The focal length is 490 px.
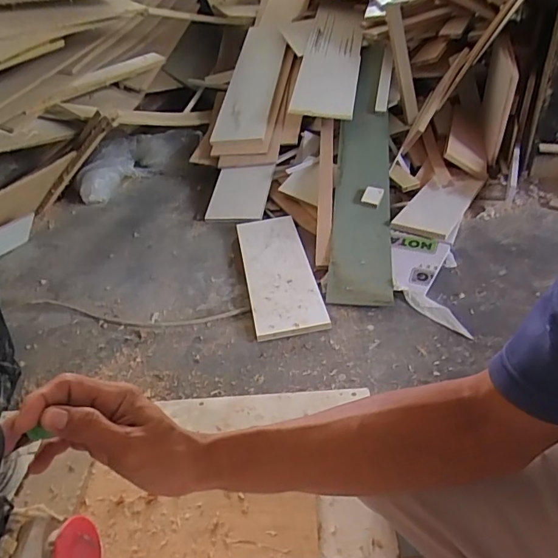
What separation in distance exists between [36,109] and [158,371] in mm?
833

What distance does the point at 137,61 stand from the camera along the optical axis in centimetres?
165.0

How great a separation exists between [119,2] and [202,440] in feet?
4.754

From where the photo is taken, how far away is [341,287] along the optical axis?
3.809 ft

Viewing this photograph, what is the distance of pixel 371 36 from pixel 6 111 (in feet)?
3.715

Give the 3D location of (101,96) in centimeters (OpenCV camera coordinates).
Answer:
(-55.1, -56.6, 151.2)

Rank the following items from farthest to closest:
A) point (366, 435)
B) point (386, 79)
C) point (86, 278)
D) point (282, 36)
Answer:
point (282, 36) → point (386, 79) → point (86, 278) → point (366, 435)

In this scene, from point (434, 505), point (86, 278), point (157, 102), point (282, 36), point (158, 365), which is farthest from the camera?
point (157, 102)

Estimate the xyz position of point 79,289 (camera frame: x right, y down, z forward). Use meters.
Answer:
(-0.536, 0.027, 1.309)

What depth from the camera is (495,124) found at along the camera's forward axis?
1.433 metres

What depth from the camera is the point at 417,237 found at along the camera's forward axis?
4.103 ft

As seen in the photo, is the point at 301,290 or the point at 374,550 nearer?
the point at 374,550

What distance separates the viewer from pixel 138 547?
20.74 inches

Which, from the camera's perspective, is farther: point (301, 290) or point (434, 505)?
point (301, 290)

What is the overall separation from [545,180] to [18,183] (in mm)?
1486

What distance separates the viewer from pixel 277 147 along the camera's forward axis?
1.573 m

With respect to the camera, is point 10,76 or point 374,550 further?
point 10,76

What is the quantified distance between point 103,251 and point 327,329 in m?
0.755

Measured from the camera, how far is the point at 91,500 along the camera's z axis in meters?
0.573

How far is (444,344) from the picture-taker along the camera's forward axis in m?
1.012

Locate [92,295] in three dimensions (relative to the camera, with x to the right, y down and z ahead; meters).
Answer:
(-0.492, 0.044, 1.281)

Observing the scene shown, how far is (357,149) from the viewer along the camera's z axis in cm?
148.4

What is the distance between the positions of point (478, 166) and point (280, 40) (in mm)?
876
